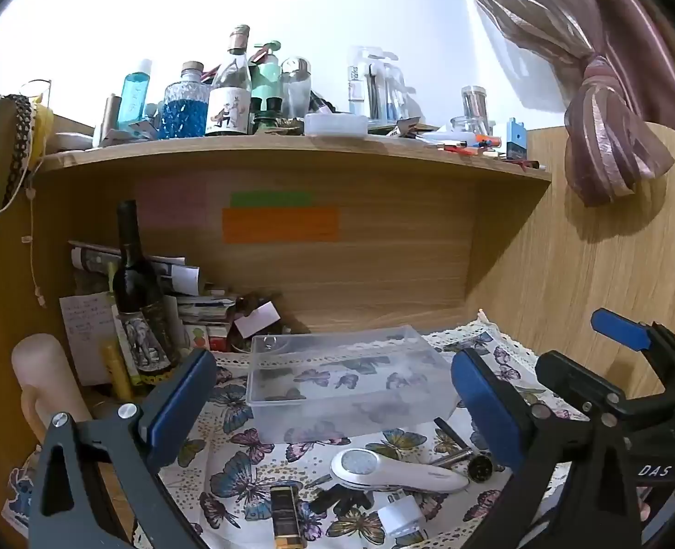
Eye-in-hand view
* **the surface at <165, 359> depth:** 31 centimetres
* **the surface at <458, 121> depth:** 42 centimetres
* **the surface at <347, 255> depth:** 54 centimetres
